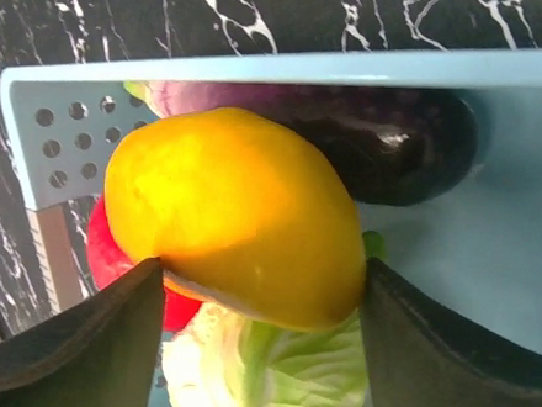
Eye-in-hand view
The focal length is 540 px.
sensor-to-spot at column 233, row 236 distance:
0.131 metres.
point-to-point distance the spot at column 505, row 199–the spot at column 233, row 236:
0.094 metres.
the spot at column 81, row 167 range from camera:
0.258 metres.
